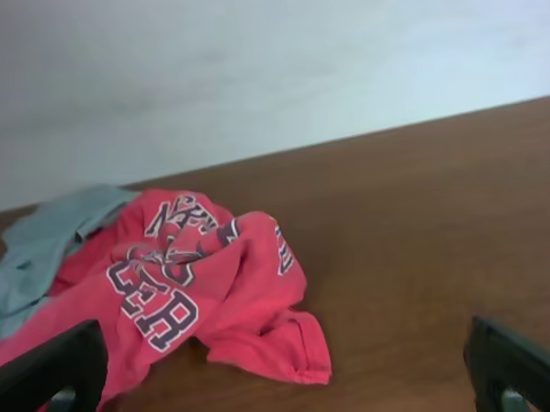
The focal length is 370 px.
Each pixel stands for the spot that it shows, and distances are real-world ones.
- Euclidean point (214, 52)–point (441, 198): 36.3 cm
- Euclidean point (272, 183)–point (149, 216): 18.8 cm
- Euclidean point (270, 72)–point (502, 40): 35.0 cm
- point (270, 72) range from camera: 54.6 cm
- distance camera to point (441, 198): 43.7 cm
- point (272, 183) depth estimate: 53.9 cm
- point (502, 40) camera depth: 54.0 cm
